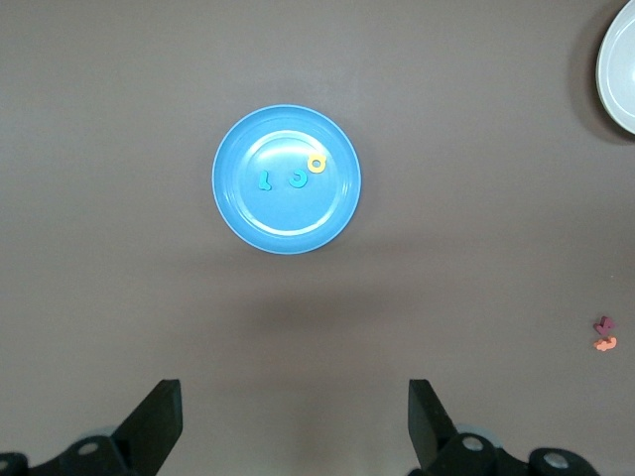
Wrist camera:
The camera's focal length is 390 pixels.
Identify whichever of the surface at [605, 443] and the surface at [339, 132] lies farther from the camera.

surface at [605, 443]

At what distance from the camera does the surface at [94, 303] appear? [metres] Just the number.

0.564

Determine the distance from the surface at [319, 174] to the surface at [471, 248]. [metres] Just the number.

0.246

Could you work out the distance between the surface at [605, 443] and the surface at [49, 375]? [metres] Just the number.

0.896

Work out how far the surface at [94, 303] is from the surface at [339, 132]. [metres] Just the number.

0.433

